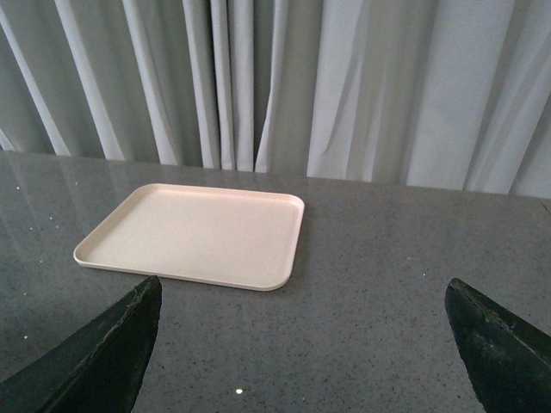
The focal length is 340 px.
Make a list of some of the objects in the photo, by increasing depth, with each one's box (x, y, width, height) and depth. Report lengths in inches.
- beige plastic tray: [73, 184, 231, 107]; 20.4 in
- white curtain: [0, 0, 551, 198]; 21.1 in

